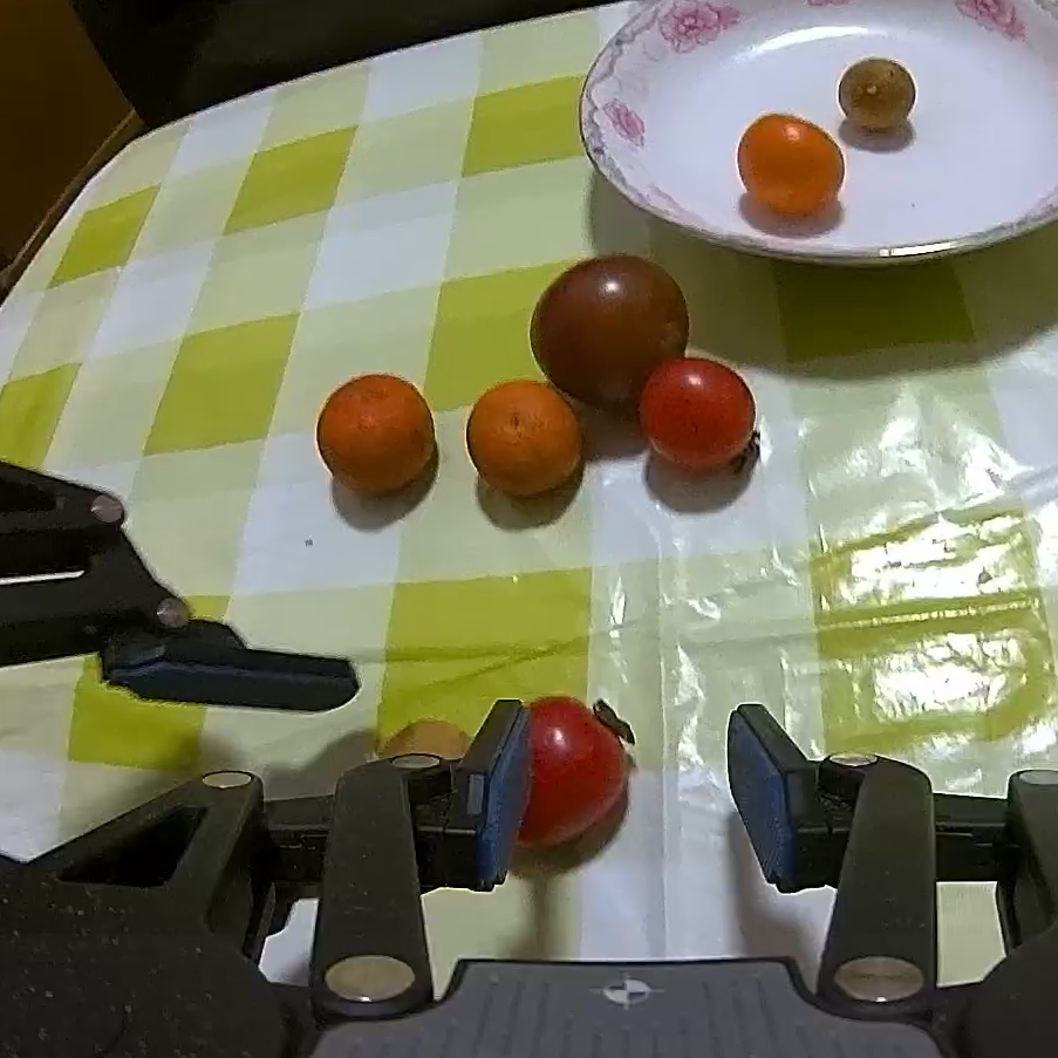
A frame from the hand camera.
- What gripper opening do I need for the small red tomato at (695, 403) in centimeters? Answer in JSON.
- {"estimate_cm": 3.0}
- Which is closest to the camera between the plate and the small red tomato at (695, 403)? Answer in JSON.
- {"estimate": "small red tomato"}
